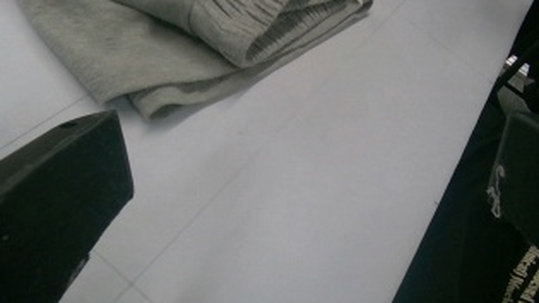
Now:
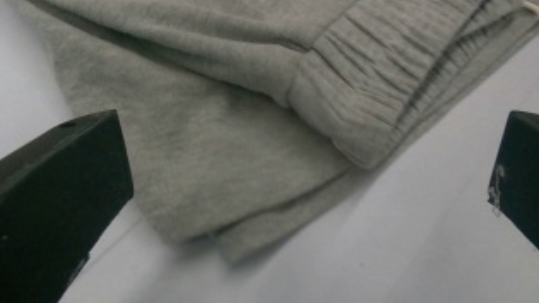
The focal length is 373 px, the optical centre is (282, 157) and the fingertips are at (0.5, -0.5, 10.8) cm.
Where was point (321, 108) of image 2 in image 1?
[209, 24]
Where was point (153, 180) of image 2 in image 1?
[95, 61]
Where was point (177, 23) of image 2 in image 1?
out of view
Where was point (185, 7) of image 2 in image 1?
out of view
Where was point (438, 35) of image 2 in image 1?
out of view
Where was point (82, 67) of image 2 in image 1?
out of view
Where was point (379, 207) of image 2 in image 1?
[253, 101]
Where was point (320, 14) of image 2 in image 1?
out of view
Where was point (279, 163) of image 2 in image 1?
[184, 63]
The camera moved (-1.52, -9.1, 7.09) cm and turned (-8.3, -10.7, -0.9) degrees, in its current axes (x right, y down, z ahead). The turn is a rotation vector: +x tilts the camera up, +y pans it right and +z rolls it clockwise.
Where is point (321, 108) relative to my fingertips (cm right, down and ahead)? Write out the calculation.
Same point in image 1: (209, 24)
Lens distortion: small
Corrected for the turn = (209, 24) rotated by (8.3, 10.7, 0.9) degrees = (280, -38)
Shift in y = -38 − 108 = -146 px
Pixels from centre = -38 − 157 = -195 px
Depth = (focal length × move down − pixels from centre × move ahead) ÷ shift = (373 × (-9.1) − (-195) × 7.09) ÷ (-146) = (-3394.3 − (-1382.55)) ÷ (-146) = -2011.75 ÷ (-146) = 13.8 cm
Right of the camera = (x − centre x) × depth ÷ focal length = (321 − 282) × 13.8 ÷ 373 = 1.4 cm
Down from the camera = (y − centre y) × depth ÷ focal length = (108 − 157) × 13.8 ÷ 373 = -1.8 cm
Offset = (right, down, depth) − fingertips = (1.4, -1.8, 13.8) − (0.5, -0.5, 10.8) = (0.9, -1.3, 3.0) cm
If I closed now, would that point be between the fingertips? no
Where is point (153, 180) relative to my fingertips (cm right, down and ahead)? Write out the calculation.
Same point in image 1: (95, 61)
Lens distortion: small
Corrected for the turn = (95, 61) rotated by (8.3, 10.7, 0.9) degrees = (171, 8)
Shift in y = 8 − 180 = -172 px
Pixels from centre = 8 − 157 = -149 px
Depth = (focal length × move down − pixels from centre × move ahead) ÷ shift = (373 × (-9.1) − (-149) × 7.09) ÷ (-172) = (-3394.3 − (-1056.41)) ÷ (-172) = -2337.89 ÷ (-172) = 13.6 cm
Right of the camera = (x − centre x) × depth ÷ focal length = (153 − 282) × 13.6 ÷ 373 = -4.7 cm
Down from the camera = (y − centre y) × depth ÷ focal length = (180 − 157) × 13.6 ÷ 373 = 0.8 cm
Offset = (right, down, depth) − fingertips = (-4.7, 0.8, 13.6) − (0.5, -0.5, 10.8) = (-5.2, 1.3, 2.8) cm
If I closed now, would that point be between the fingertips? no
